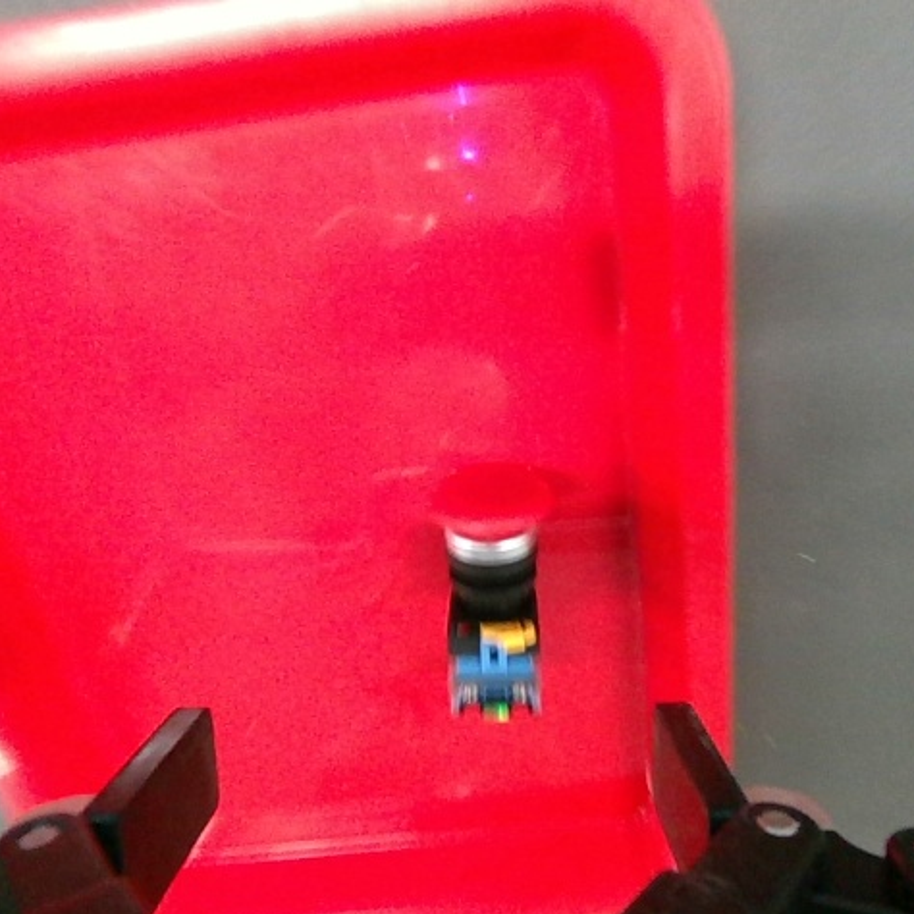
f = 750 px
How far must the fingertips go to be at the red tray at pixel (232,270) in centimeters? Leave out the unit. 14.7
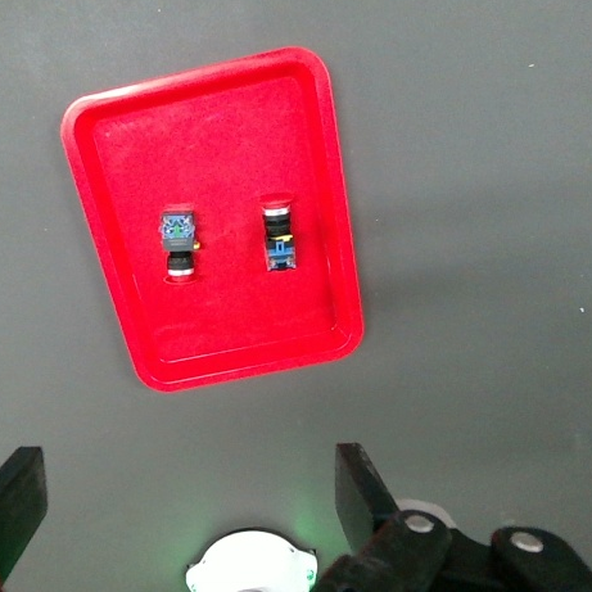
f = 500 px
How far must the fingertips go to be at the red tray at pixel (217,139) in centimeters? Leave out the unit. 41.0
